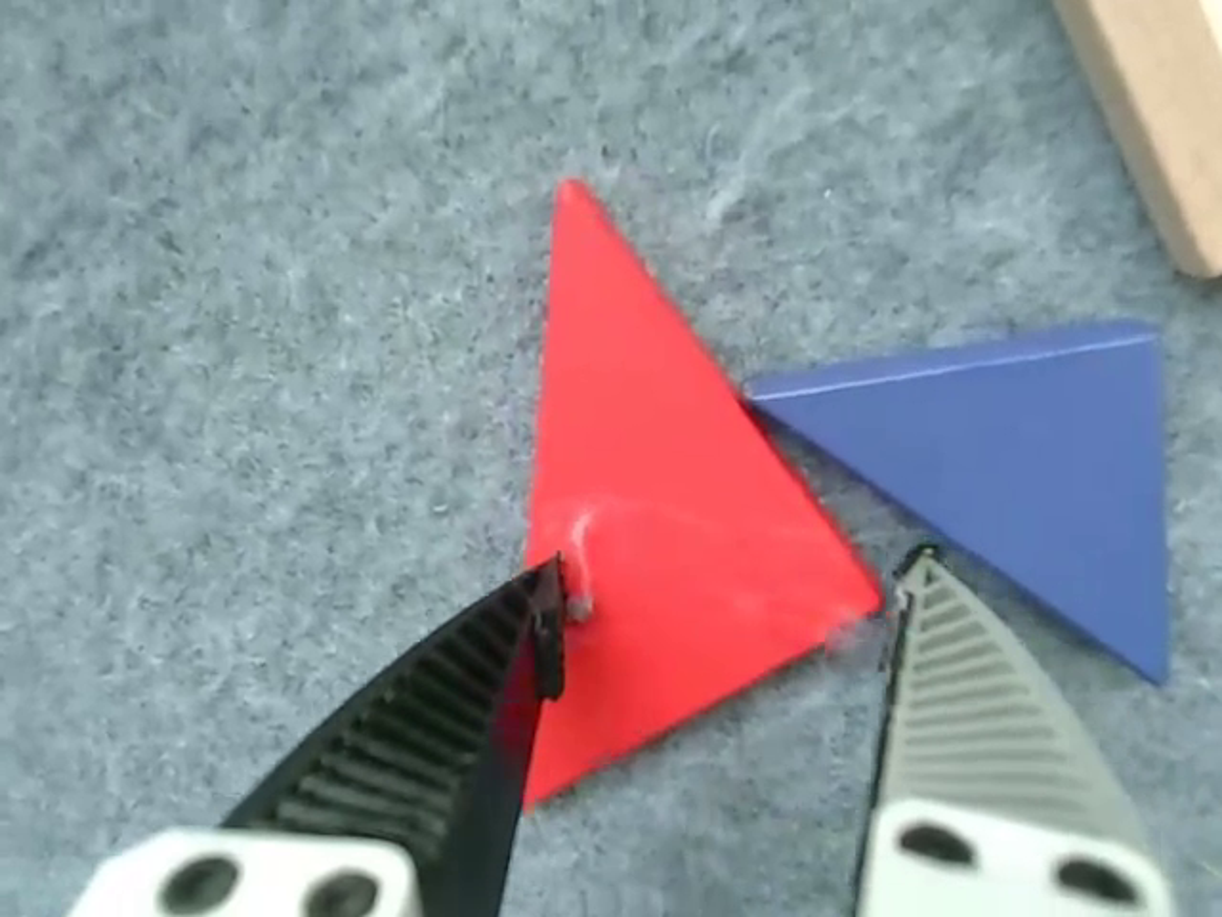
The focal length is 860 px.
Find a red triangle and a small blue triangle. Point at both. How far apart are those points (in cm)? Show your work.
Red triangle: pixel (715, 574), depth ≈ 11.9 cm
Small blue triangle: pixel (1020, 447), depth ≈ 10.5 cm
Difference across the image ≈ 3.9 cm
Depth difference = 11.9 - 10.5 = 1.4 cm
Distance = sqrt(difference across the image^2 + depth difference^2) = sqrt(3.9^2 + 1.4^2) = 4.1 cm
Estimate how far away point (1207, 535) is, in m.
0.114
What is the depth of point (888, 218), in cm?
10.8
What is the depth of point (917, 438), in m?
0.107
